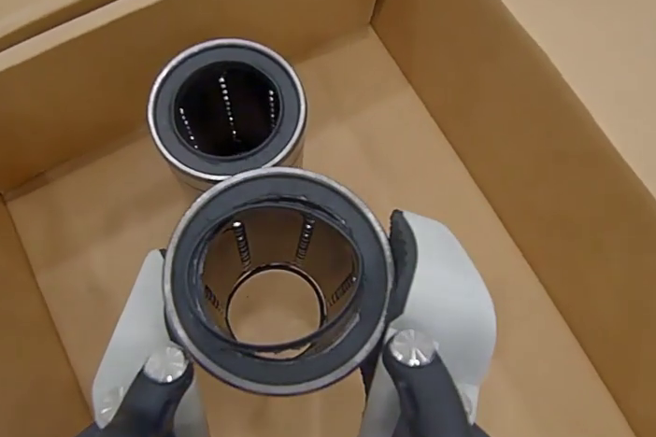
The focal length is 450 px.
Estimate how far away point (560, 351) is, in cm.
19.5
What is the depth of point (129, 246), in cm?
20.5
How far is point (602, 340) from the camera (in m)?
0.18
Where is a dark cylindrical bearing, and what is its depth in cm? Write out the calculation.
Position in the image: (228, 104)
Opposite edges: (150, 130), (302, 89)
Apparent size = sqrt((302 - 150)**2 + (130 - 89)**2) = 157 px
True size ~ 5.1 cm
Depth = focal length * true size / apparent size = 450 * 5.1 / 157 = 14.6 cm
